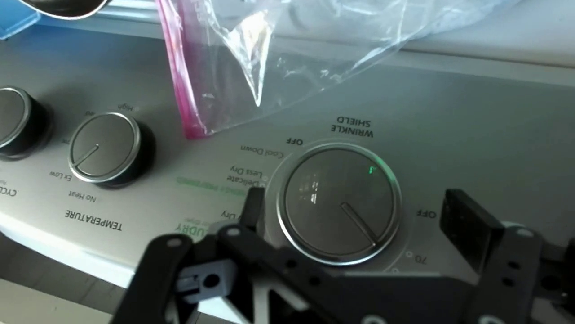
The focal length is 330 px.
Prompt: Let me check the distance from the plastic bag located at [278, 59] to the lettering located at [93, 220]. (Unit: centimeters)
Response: Roughly 15.8 cm.

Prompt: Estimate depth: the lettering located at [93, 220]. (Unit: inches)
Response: Roughly 8.4 in.

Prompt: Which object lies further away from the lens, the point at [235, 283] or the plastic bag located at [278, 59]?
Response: The plastic bag located at [278, 59].

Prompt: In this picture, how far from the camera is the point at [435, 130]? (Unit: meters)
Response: Roughly 0.200 m.

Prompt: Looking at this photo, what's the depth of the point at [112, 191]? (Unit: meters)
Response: Roughly 0.218 m.

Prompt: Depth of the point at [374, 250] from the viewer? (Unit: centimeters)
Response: Roughly 16.4 cm.

